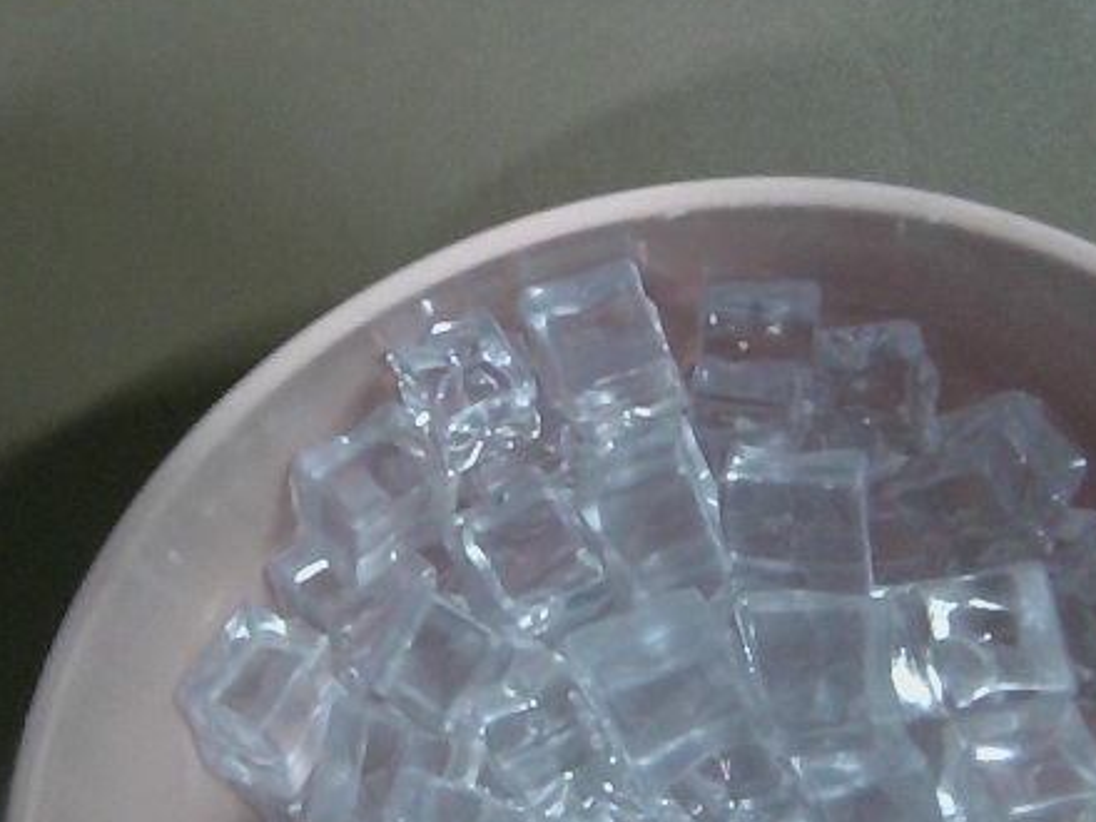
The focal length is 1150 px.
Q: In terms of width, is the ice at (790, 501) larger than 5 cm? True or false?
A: False
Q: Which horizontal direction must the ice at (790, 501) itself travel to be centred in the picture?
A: Left
